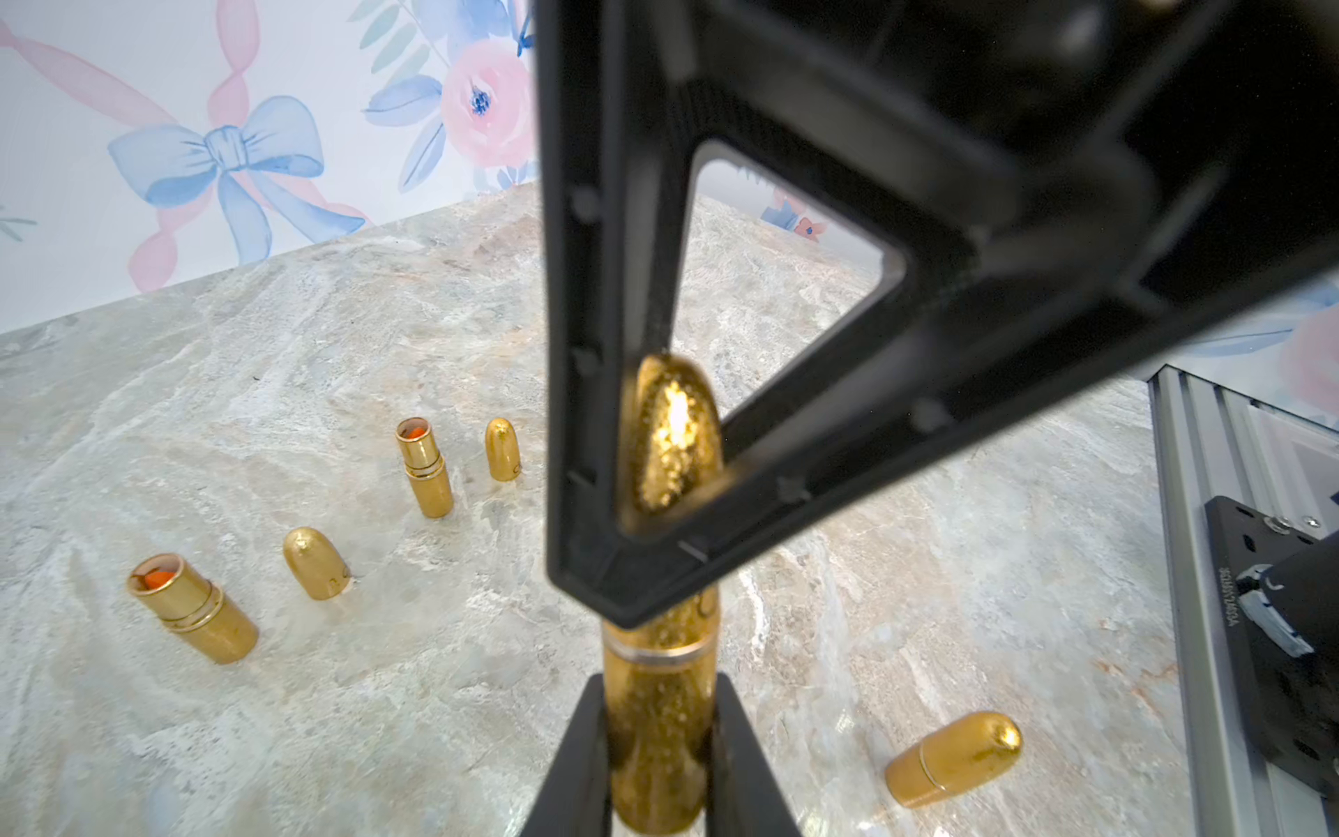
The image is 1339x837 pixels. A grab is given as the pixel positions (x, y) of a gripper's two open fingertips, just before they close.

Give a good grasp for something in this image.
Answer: [[476, 438], [538, 480]]

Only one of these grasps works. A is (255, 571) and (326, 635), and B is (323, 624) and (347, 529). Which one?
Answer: B

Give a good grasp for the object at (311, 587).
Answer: [[305, 608], [345, 545]]

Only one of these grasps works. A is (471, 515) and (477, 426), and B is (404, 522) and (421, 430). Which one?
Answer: B

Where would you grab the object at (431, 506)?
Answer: [[386, 486], [463, 459]]

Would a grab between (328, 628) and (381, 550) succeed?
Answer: No

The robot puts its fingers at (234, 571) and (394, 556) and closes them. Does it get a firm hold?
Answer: No

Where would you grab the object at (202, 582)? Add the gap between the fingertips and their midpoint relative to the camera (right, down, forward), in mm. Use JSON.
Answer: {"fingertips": [[142, 661], [252, 571]], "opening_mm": 42, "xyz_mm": [-190, 74, 195]}

